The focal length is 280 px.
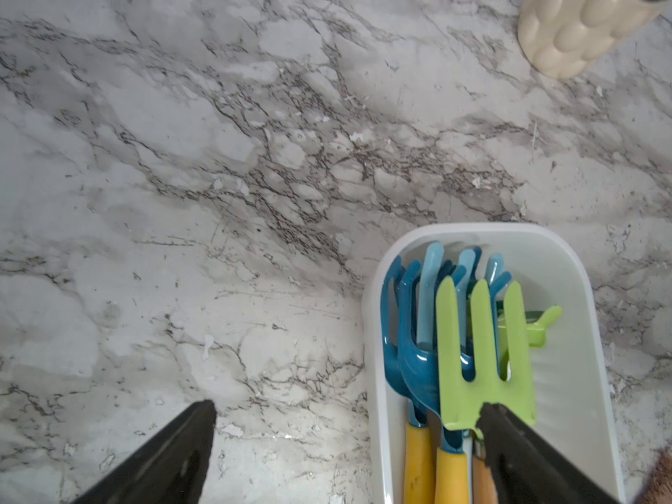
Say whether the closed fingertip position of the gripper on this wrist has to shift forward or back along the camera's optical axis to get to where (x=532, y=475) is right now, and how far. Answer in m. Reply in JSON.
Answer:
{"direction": "back", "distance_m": 0.028}

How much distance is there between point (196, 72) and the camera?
0.756 feet

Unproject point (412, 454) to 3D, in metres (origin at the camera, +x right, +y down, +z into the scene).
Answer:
(0.053, 0.132, 0.193)

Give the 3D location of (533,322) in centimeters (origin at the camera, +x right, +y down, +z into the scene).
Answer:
(14.5, 4.8, 20.1)

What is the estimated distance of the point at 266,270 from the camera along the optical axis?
219mm

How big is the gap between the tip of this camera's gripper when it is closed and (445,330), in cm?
9.3

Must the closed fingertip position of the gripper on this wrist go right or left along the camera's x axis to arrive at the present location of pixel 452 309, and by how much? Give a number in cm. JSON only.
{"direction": "right", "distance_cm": 6.6}

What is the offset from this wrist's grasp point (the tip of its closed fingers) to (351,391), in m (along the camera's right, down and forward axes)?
(0.009, 0.050, 0.123)

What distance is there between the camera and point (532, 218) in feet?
0.89

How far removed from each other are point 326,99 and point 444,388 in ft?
0.75

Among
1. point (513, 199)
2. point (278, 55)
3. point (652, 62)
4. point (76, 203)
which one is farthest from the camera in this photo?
point (652, 62)

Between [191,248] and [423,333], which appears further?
[191,248]

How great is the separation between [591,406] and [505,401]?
7.1 centimetres

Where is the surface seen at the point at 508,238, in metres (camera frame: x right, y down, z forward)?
(0.117, -0.008, 0.187)

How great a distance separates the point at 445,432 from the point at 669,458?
0.29m

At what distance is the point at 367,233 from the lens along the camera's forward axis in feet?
0.78

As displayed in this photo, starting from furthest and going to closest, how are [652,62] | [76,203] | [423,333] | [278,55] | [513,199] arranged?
[652,62] > [513,199] > [278,55] > [76,203] > [423,333]

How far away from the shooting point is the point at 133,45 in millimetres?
224

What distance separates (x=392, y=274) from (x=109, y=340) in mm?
193

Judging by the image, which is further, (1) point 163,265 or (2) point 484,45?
(2) point 484,45

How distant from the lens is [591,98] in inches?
12.25

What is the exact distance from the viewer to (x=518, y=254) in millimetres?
198

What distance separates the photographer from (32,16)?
0.701ft

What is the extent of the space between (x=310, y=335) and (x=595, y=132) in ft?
1.21

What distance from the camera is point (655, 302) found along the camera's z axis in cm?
28.7

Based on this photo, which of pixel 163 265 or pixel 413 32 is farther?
pixel 413 32

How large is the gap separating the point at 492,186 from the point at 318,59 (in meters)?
0.20
